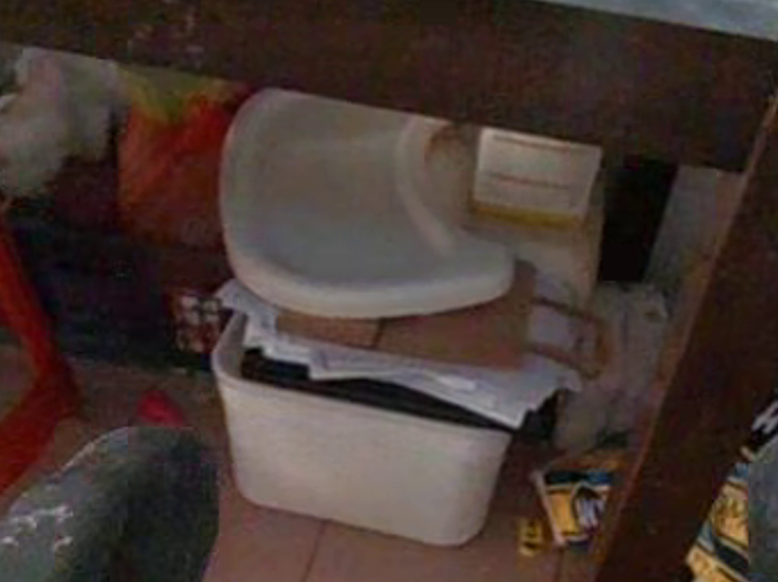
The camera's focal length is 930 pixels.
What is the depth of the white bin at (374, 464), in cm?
95.6
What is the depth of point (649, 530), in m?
0.663
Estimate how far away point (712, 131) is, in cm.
46.5
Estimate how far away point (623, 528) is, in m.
0.669
